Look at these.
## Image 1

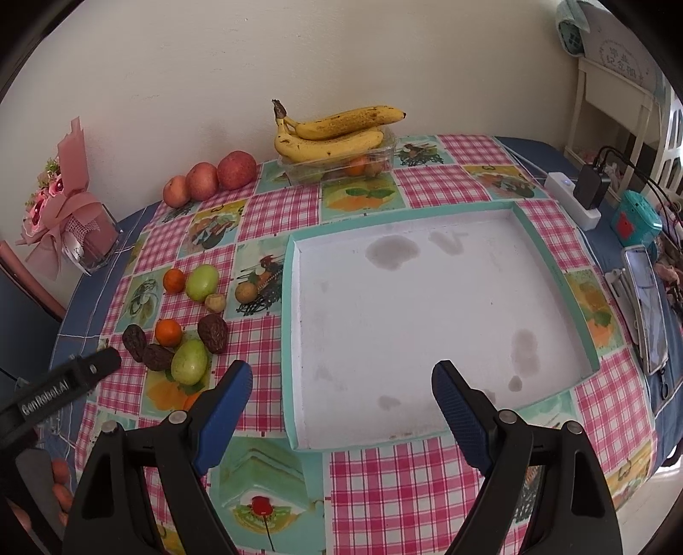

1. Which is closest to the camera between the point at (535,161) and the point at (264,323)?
point at (264,323)
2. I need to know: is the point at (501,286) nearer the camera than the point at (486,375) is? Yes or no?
No
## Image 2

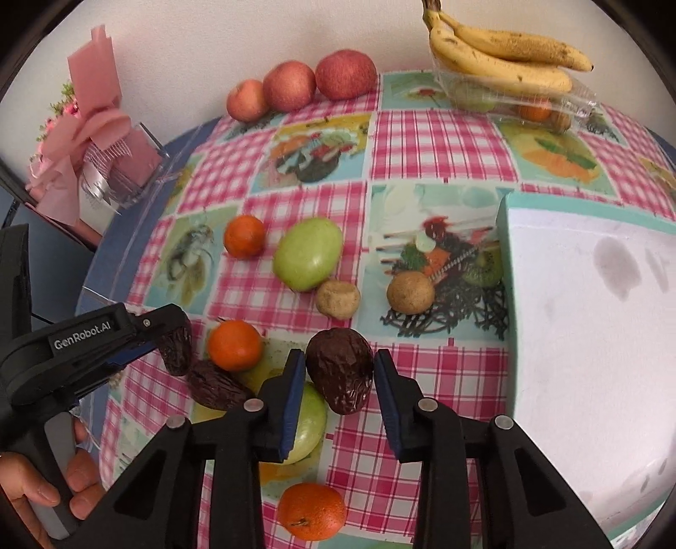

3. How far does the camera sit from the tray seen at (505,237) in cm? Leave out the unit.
12.3
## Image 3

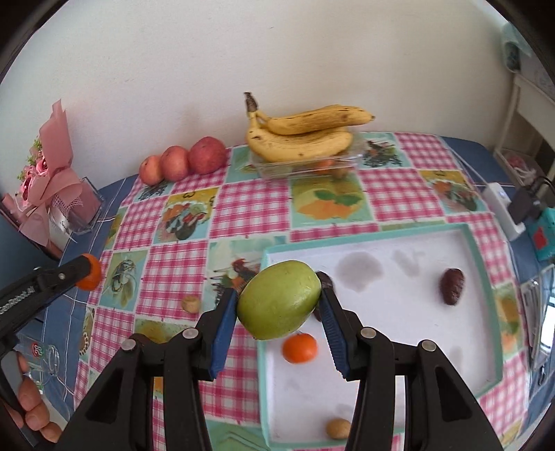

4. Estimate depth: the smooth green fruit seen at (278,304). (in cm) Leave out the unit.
10.3
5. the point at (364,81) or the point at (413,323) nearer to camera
point at (413,323)
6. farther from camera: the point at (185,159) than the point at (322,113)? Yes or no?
Yes
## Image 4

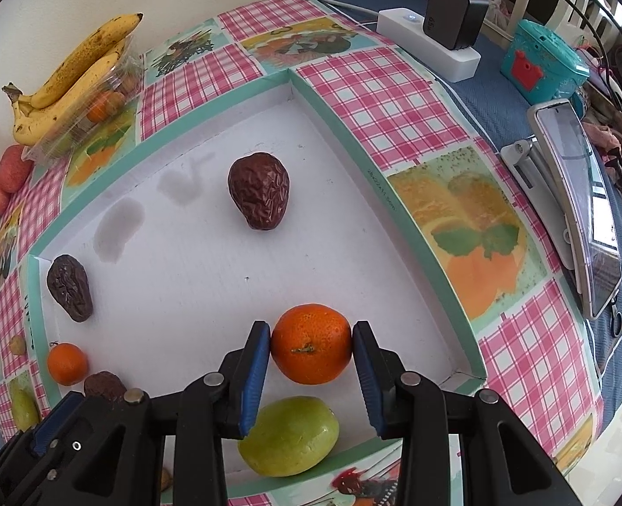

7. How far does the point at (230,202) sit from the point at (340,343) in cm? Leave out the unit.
11.1
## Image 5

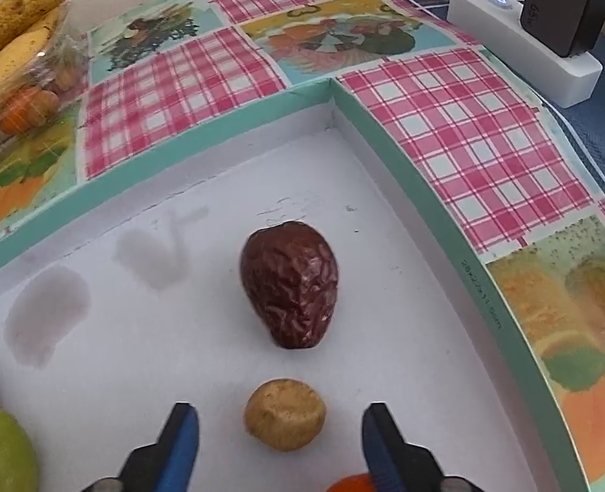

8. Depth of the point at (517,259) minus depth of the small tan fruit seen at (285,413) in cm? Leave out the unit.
4.1
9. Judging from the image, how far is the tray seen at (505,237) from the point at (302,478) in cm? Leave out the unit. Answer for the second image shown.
18.9
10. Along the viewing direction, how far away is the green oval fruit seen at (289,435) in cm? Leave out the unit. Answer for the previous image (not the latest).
9.8
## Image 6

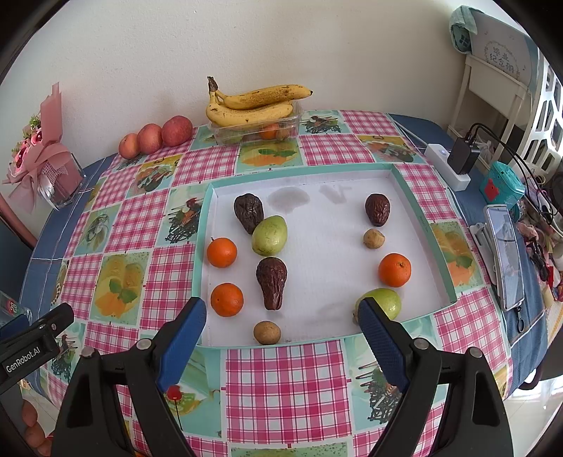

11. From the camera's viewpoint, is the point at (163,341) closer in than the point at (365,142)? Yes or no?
Yes
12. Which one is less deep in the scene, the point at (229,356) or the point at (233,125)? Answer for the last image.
point at (229,356)
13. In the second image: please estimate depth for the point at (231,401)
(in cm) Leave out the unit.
14.1
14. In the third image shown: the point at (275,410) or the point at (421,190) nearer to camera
point at (275,410)
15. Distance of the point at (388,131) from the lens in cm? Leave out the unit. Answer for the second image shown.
21.2
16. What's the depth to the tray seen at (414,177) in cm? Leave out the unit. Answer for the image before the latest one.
14.5
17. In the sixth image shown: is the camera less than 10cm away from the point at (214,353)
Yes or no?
No
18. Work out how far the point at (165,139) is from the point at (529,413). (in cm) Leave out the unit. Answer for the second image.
73.7
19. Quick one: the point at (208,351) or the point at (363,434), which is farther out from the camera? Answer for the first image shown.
point at (208,351)
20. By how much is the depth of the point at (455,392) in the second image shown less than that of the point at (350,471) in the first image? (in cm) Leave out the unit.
5.3
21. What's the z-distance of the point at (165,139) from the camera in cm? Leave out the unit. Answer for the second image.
43.0
